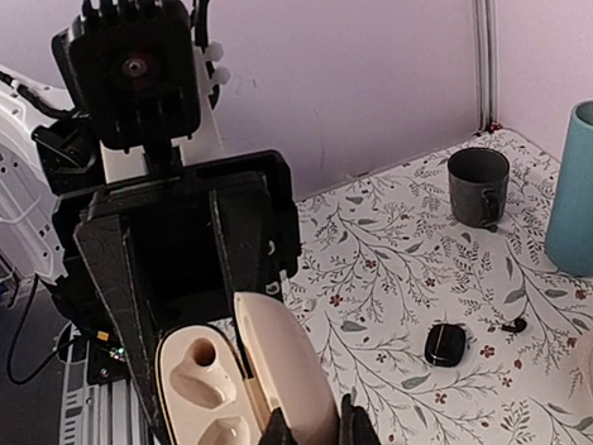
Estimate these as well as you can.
Prompt: how far is the cream charging case at 218,411 off the gripper centerline, left or right (meters)?
Response: 0.025 m left.

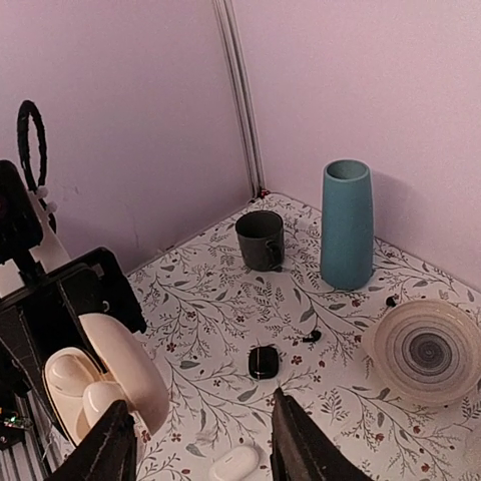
Prompt: how far is the teal vase off the gripper centerline, left or right (meters)?
Response: 0.220 m right.

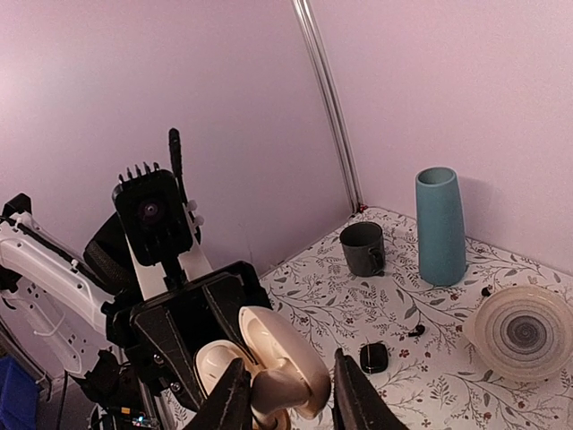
Prompt: how far is the floral cloth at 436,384 off the gripper centerline, left or right (meters)?
Response: 0.218 m right.

